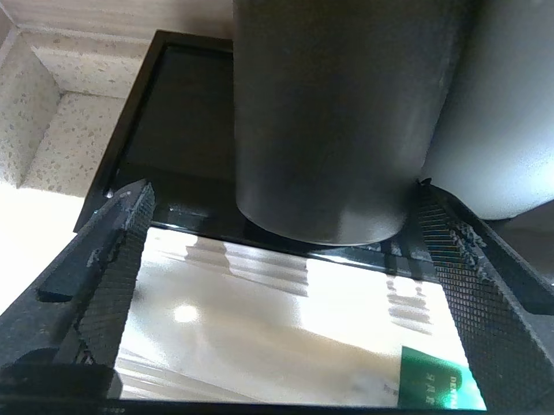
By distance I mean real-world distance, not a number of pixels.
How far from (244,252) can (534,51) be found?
113mm

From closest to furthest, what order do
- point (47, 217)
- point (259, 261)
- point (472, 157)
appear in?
point (472, 157), point (259, 261), point (47, 217)

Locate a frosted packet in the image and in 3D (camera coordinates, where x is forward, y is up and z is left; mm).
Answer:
[254,323], at (140, -44, 9)

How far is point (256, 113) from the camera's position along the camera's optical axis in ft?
0.358

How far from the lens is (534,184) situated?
0.424 ft

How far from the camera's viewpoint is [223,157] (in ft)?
0.555

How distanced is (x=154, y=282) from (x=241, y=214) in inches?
1.81

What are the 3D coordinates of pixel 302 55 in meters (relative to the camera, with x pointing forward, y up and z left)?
(0.093, 0.038, -0.006)

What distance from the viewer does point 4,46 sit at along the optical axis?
0.216 m

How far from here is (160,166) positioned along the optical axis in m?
0.165

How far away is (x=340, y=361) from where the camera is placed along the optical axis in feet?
0.443

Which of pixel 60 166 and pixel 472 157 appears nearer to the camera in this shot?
pixel 472 157

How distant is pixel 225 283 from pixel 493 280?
9.2cm

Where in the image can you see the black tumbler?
(329, 116)

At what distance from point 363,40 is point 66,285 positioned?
87mm

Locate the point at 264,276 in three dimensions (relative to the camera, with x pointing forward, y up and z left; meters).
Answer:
(0.151, -0.028, 0.005)

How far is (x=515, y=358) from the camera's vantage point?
79 millimetres

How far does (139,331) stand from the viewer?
0.462 feet

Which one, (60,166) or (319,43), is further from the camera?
(60,166)
